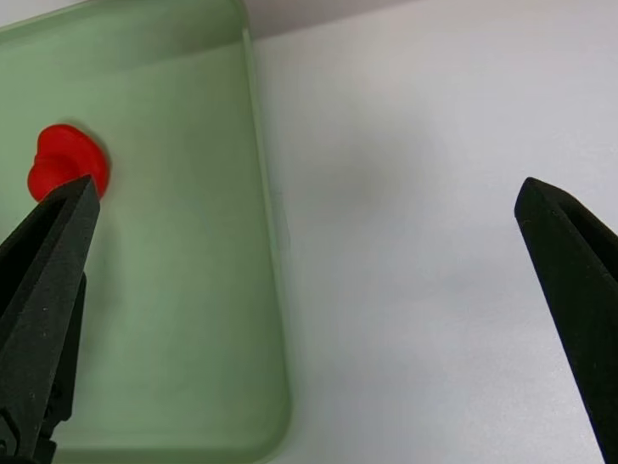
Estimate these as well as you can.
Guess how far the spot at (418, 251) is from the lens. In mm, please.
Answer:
283 mm
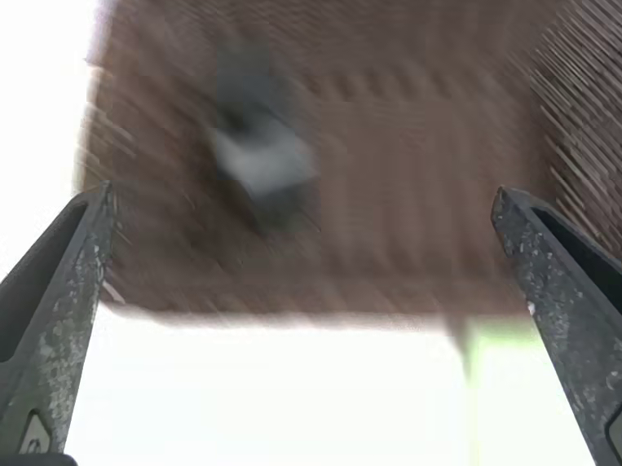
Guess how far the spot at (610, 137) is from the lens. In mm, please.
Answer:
299 mm
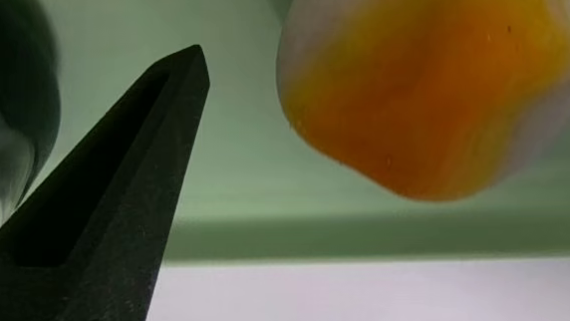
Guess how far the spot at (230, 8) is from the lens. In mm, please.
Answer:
154 mm
